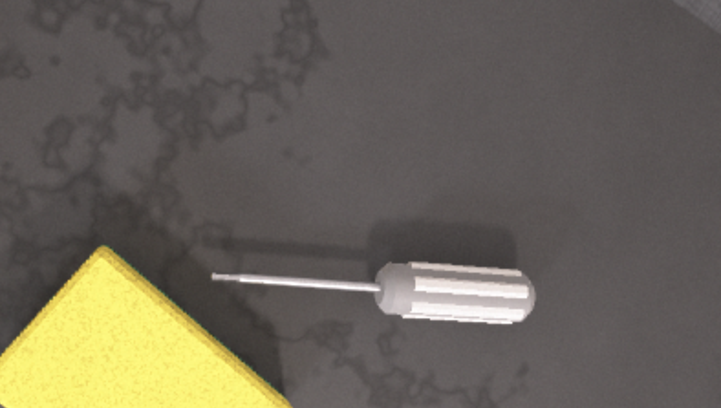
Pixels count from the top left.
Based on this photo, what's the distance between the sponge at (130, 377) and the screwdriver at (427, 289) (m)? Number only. 0.106
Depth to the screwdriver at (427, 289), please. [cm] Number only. 27.9
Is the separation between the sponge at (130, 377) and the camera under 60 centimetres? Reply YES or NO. YES.
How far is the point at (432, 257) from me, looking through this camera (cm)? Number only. 29.9
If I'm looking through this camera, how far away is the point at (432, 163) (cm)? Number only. 29.7
